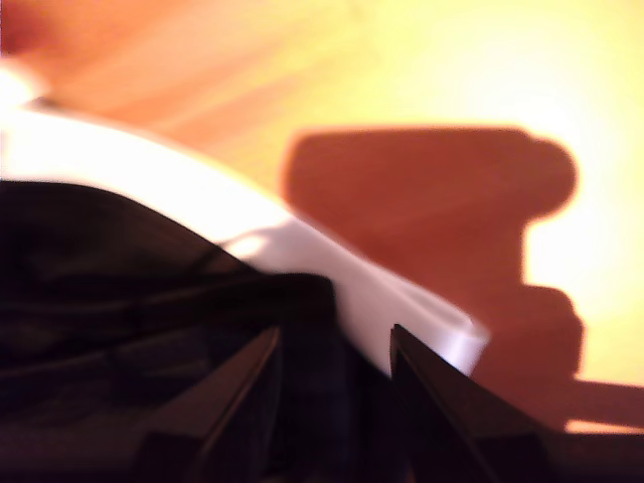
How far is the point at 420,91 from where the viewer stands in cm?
15.4

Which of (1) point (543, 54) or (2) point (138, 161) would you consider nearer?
(1) point (543, 54)

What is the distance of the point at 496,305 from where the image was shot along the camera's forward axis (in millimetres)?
152

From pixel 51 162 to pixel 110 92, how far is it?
41 millimetres

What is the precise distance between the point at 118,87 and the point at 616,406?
0.718 feet

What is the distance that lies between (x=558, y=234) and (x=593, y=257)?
0.038 ft

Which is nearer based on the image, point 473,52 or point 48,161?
point 473,52

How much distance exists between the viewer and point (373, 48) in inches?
6.24

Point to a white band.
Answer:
[353,282]

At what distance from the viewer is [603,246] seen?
139 mm

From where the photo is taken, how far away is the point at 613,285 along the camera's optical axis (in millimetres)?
139

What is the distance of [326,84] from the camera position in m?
0.166

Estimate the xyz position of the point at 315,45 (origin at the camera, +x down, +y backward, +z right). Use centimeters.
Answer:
(-7.1, -16.6, -0.5)

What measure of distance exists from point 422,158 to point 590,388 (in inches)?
3.57

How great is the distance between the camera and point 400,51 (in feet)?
0.509

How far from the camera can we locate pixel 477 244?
15.1 cm

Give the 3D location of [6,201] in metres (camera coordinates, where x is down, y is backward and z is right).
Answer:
(-0.017, -0.202, -0.141)
